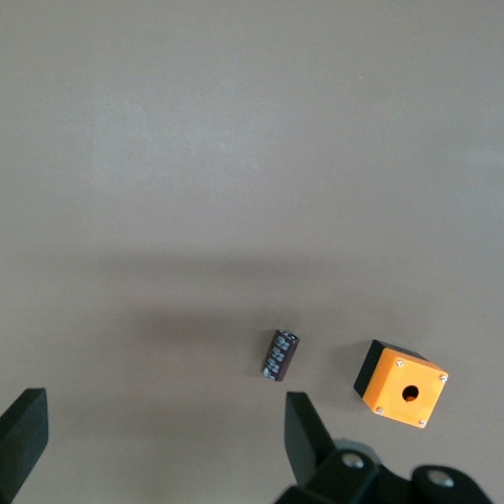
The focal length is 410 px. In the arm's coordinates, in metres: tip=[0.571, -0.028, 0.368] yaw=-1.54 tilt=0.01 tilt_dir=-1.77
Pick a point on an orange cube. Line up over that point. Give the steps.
Orange cube: at (401, 382)
Going straight down, the gripper lands at: (182, 266)
Gap right in the image ≈ 0.268 m
Gap up in the image ≈ -0.141 m
Image right, in the arm's axes = (cos(yaw), sin(yaw)) = (cos(-1.54), sin(-1.54)) = (0.031, -1.000)
Image up, in the arm's axes = (-sin(yaw), cos(yaw)) = (1.000, 0.031)
Move = gap right × image right + gap up × image up = 0.268 × (0.031, -1.000) + (-0.141) × (1.000, 0.031) = (-0.133, -0.272) m
New position = tip + move = (0.571, -0.028) + (-0.133, -0.272) = (0.438, -0.300) m
Distance to move = √((-0.133)² + (-0.272)²) = 0.303 m
Lined up to begin with (within 0.02 m)? 0.303 ≥ 0.02, so no
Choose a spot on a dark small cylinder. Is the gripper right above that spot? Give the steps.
Dark small cylinder: at (280, 355)
Going straight down, the gripper lands at: (182, 266)
Gap right in the image ≈ 0.125 m
Gap up in the image ≈ -0.116 m
Image right, in the arm's axes = (cos(yaw), sin(yaw)) = (cos(-1.54), sin(-1.54)) = (0.031, -1.000)
Image up, in the arm's axes = (-sin(yaw), cos(yaw)) = (1.000, 0.031)
Move = gap right × image right + gap up × image up = 0.125 × (0.031, -1.000) + (-0.116) × (1.000, 0.031) = (-0.112, -0.129) m
New position = tip + move = (0.571, -0.028) + (-0.112, -0.129) = (0.459, -0.157) m
Distance to move = √((-0.112)² + (-0.129)²) = 0.171 m
Lined up (within 0.02 m)? 0.171 ≥ 0.02, so no
